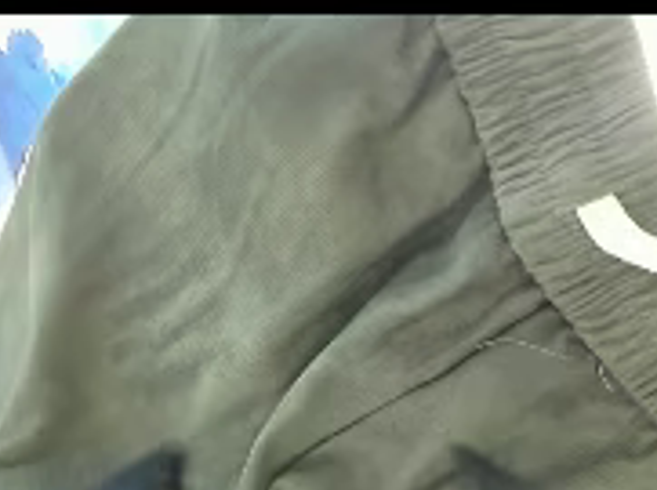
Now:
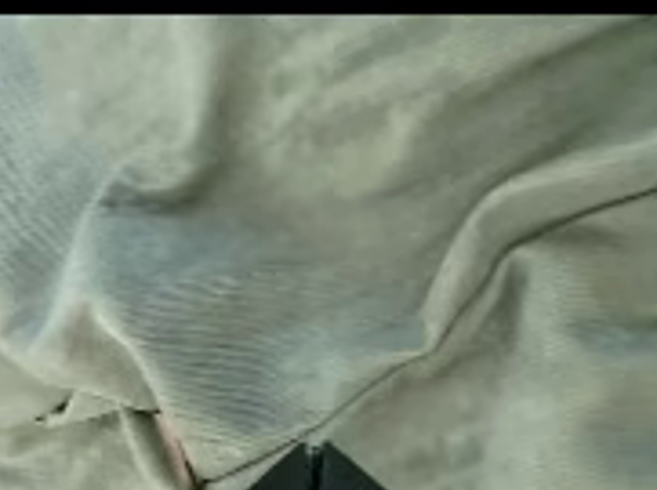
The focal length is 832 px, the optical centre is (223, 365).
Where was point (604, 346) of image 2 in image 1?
out of view
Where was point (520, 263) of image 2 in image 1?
[280, 489]
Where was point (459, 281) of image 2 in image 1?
out of view
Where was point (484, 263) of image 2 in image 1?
out of view
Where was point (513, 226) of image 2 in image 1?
[268, 464]
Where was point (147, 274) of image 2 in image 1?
out of view
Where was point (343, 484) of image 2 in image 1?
on the gripper
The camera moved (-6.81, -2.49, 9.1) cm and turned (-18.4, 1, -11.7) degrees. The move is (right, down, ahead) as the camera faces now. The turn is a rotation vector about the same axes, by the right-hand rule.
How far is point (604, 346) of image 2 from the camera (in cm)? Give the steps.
In image 1: out of view, so can't triangulate
Depth by eye ≈ 22.3 cm
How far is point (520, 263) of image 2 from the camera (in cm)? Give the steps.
In image 1: (280, 489)
Lens distortion: small
Without the rotation = (280, 489) rotated by (18.4, -1, 11.7) degrees = (267, 229)
Parallax in x = 267 - 520 = -253 px
Pixels from centre = 267 - 223 = 44 px
Depth = (focal length × move right - pixels from centre × move ahead) / parallax = (832 × (-6.81) - 44 × 9.1) / (-253) = (-5665.92 - 400.4) / (-253) = -6066.32 / (-253) = 24.0 cm
